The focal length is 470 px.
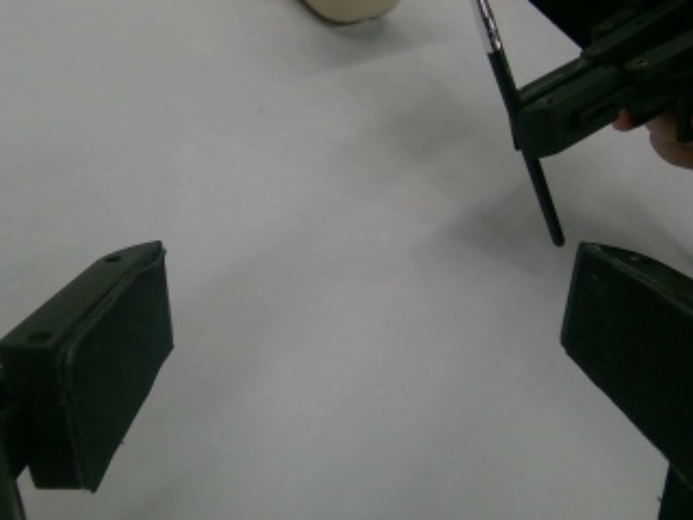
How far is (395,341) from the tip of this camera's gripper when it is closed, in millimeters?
91

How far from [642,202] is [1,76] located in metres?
0.414

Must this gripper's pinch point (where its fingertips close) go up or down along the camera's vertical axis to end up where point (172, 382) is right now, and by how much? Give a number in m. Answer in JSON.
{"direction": "down", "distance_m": 0.032}

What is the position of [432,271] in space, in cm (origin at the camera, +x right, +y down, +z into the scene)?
(4.1, 0.6, 23.0)

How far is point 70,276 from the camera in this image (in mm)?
150

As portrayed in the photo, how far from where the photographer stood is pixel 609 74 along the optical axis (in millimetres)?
190

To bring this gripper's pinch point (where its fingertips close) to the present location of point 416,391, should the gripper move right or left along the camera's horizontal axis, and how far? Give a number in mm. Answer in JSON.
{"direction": "right", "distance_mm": 25}

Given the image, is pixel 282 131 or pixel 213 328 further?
pixel 282 131

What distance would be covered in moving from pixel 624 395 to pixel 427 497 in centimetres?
10.6

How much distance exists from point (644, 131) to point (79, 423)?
0.518 m

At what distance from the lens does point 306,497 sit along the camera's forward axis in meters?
0.150

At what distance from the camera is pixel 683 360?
0.074m

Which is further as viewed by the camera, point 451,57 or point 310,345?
point 451,57

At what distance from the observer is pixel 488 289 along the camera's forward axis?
0.244 meters

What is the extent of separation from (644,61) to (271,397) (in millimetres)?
191

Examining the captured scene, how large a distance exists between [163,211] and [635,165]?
1.269 feet

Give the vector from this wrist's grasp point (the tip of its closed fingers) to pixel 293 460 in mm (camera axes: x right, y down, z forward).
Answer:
(-20, 59, 41)

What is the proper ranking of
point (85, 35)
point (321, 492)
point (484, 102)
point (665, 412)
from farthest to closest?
point (484, 102) → point (85, 35) → point (321, 492) → point (665, 412)

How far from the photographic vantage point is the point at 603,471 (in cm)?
21.6

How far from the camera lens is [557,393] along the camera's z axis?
0.228 meters

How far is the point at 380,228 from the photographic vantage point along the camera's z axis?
0.230m

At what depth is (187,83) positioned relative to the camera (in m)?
0.220

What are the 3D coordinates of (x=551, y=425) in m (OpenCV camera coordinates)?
(0.091, 0.074, 0.216)

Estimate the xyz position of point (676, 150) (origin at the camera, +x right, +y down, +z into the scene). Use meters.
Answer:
(0.163, -0.054, 0.241)

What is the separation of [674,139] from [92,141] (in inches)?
10.48

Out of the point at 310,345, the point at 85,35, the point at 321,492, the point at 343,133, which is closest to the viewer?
the point at 321,492

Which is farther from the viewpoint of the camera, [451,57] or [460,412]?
[451,57]
